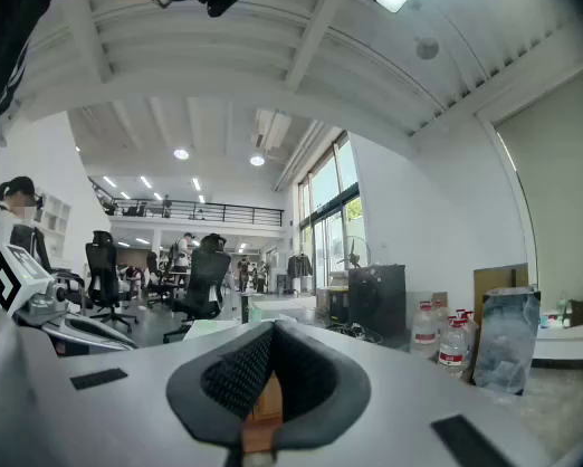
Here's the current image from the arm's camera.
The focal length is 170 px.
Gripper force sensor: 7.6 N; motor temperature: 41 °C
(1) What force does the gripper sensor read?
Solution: 7.6 N
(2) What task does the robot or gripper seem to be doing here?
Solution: It isn't clear from this one photo, but the gripper seems to be over a pale surface, with a brownish-orange object between its jaws.
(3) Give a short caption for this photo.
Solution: Gripper's view of a bright, high-ceilinged workspace
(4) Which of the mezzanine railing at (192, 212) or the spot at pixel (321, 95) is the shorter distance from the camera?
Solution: The spot at pixel (321, 95)
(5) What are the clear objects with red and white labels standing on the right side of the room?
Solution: They look like large plastic water bottles.
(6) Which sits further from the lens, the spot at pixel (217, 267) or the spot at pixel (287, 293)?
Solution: The spot at pixel (287, 293)
